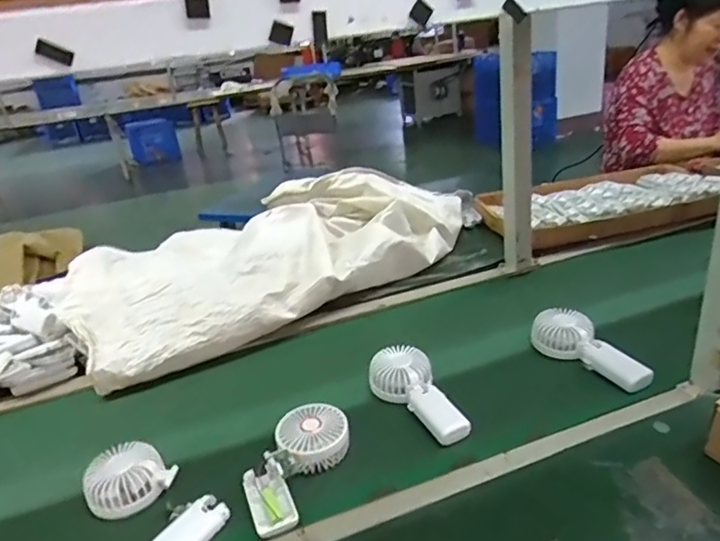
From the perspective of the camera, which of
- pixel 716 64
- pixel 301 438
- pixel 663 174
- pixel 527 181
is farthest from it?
pixel 716 64

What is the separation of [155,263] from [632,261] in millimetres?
996

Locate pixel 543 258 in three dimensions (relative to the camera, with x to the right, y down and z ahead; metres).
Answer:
(0.360, -0.024, 1.082)

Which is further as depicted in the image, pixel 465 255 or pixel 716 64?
pixel 716 64

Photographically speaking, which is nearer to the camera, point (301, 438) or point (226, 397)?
point (301, 438)

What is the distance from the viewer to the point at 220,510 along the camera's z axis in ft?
1.991

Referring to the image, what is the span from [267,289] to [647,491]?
0.636 metres

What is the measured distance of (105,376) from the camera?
83.3 cm

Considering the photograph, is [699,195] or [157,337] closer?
[157,337]

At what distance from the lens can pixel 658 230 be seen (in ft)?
4.008

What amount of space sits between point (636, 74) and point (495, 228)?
2.276 feet

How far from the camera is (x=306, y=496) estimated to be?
0.626 metres

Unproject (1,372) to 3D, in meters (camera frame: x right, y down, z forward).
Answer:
(-0.550, 0.157, 0.846)

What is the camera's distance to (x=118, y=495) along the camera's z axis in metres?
0.618

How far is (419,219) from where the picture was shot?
116.9 cm

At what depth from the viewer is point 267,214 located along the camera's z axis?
42.54 inches

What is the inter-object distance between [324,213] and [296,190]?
0.075 metres

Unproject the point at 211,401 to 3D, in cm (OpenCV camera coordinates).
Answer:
(-24.5, 21.6, 90.9)

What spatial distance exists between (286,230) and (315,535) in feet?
1.972

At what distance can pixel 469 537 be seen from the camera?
21.00 inches

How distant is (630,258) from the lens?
1206 mm

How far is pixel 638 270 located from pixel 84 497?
1.123 m

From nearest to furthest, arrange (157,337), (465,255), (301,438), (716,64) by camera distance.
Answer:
(301,438), (157,337), (465,255), (716,64)
